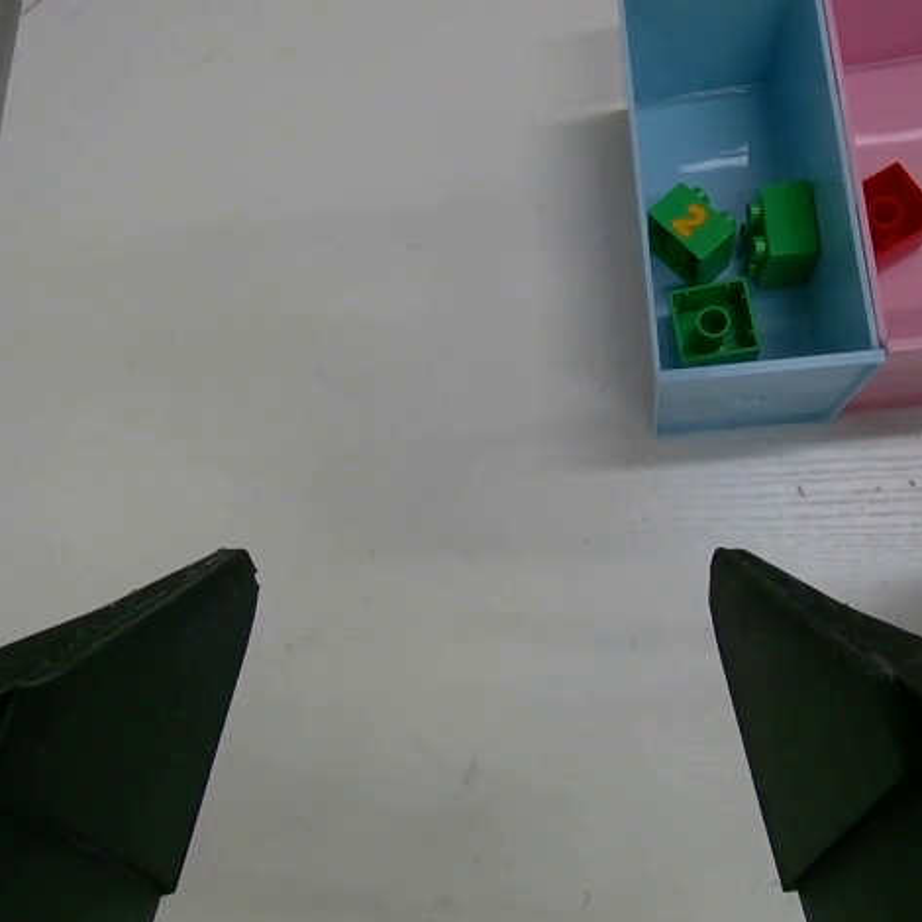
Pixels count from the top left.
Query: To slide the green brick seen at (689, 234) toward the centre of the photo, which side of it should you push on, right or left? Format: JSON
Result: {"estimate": "right"}
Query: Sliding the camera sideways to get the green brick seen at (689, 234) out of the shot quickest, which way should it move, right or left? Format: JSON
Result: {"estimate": "left"}
